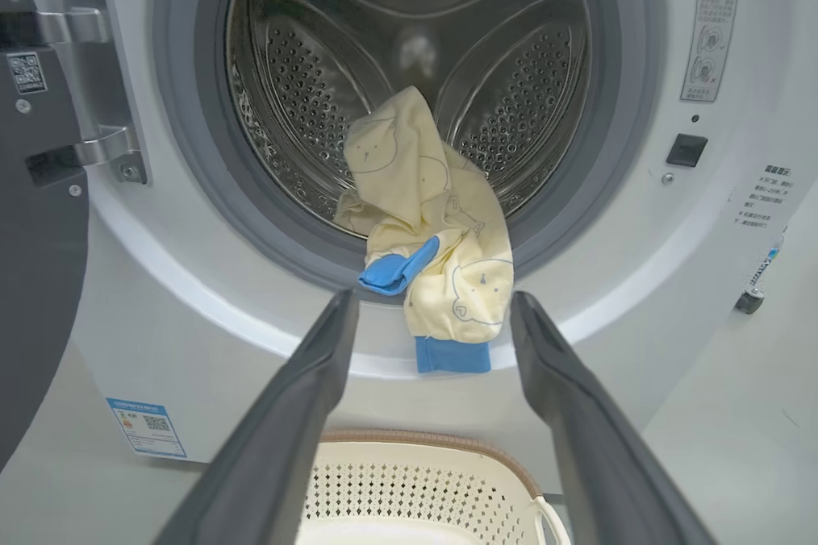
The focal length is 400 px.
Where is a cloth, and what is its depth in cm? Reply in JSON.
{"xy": [423, 199], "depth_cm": 40.6}
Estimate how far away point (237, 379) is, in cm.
37.9
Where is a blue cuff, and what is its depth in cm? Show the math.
Pixel: (442, 354)
Endpoints: (416, 355), (489, 355)
Size in the image = 489 − 416 = 73 px
True size ≈ 6.4 cm
Distance from the camera = focal length × true size ÷ size in the image = 400 × 6.4 ÷ 73 = 35.1 cm
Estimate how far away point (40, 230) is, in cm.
22.4
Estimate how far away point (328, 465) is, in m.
0.41
